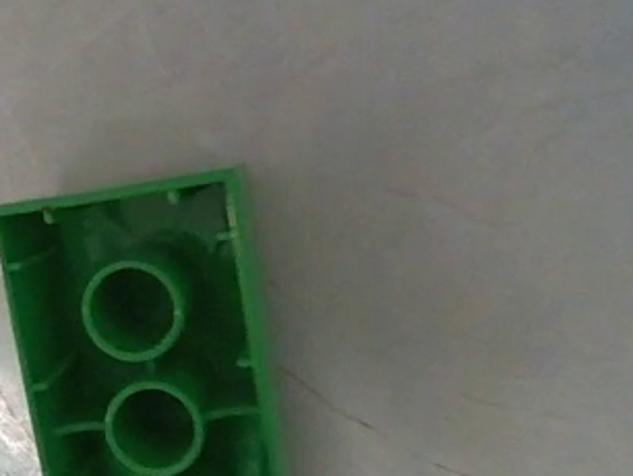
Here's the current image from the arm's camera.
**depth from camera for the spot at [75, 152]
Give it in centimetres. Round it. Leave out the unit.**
12

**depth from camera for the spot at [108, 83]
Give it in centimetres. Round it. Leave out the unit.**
12

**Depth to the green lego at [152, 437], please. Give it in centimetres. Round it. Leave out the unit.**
11

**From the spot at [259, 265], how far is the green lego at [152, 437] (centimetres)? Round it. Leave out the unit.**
3

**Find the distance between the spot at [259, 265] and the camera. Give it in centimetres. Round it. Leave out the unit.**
12

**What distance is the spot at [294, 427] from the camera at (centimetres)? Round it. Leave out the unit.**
13

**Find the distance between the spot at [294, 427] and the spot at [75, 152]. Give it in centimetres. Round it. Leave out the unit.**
5

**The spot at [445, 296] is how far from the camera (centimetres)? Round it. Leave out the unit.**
12

